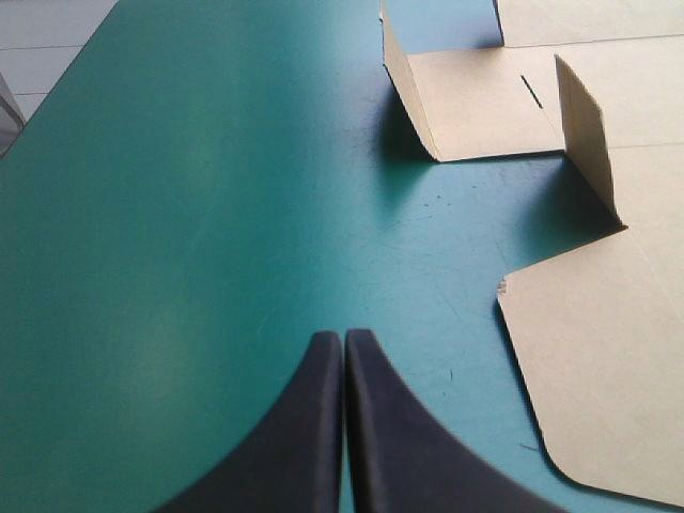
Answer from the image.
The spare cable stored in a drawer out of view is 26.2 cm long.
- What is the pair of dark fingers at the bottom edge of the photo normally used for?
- Gripping and picking up objects
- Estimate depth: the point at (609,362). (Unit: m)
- Roughly 0.293 metres from the viewpoint.
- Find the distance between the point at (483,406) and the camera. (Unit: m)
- Around 0.279 metres.
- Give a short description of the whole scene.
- A smooth green surface fills most of the view, with much of its left side empty. On the right are tan, cardboard-like pieces, some lying flat and some with flaps standing up. Two dark gripper fingers reach in from the bottom edge.
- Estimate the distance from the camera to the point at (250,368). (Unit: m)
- Its depth is about 0.302 metres.
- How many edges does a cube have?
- 12 edges
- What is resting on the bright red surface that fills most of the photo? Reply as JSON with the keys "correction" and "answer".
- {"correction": "The surface is green, not red", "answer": "Flat tan pieces with some upright flaps, like cardboard"}
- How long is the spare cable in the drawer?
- 26.2 cm
